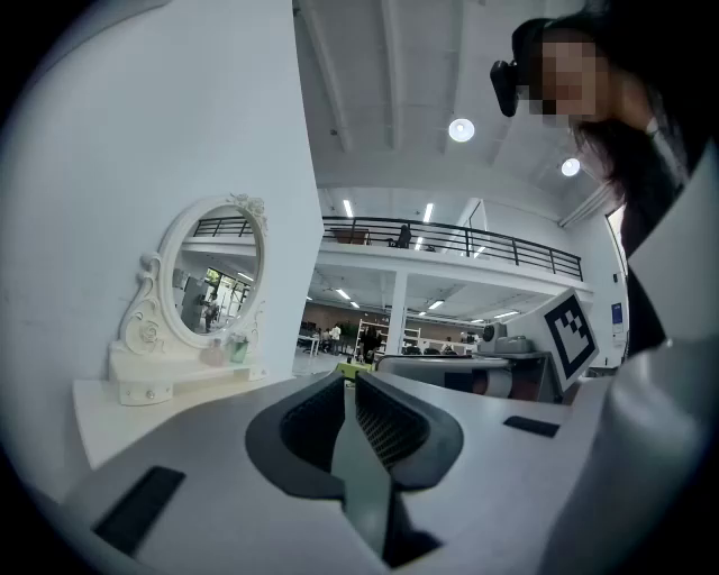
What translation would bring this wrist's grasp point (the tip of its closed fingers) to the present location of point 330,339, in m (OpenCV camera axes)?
(-0.966, 1.946, 6.001)

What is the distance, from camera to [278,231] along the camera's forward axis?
90.5 cm

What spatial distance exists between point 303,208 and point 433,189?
411.2cm

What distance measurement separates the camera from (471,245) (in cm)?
332.4

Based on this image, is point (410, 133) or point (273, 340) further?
point (410, 133)

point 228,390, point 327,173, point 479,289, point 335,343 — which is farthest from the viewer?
point 335,343

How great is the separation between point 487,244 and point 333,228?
3.698m

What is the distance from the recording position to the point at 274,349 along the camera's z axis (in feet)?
3.381

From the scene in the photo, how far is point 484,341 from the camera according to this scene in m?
0.149

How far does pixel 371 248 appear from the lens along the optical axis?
3374 mm

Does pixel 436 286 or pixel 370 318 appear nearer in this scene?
pixel 436 286

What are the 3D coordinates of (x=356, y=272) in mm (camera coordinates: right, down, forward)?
(2, -305, 3699)

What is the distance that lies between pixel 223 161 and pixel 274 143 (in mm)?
380

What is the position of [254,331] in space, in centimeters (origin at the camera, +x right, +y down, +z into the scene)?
(-54.8, 24.6, 81.5)

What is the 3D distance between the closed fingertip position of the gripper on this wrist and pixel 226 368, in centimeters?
72.9

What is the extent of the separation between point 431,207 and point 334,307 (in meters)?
4.872

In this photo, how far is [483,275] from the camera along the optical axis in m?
2.945

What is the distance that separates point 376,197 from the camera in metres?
4.706

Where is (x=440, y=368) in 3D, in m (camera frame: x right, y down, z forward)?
(0.064, 0.063, 0.113)

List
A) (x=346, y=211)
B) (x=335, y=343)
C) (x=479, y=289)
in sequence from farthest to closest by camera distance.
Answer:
(x=335, y=343) > (x=346, y=211) > (x=479, y=289)

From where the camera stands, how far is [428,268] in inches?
122.24

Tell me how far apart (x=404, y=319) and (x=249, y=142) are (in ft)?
10.159

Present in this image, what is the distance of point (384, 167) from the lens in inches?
156.97

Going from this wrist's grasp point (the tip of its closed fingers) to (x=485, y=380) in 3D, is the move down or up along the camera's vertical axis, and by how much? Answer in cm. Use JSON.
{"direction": "down", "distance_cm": 1.9}

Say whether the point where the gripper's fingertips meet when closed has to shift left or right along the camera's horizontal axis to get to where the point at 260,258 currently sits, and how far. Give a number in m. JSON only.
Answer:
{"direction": "left", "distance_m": 0.520}

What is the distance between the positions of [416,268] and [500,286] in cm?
189.3
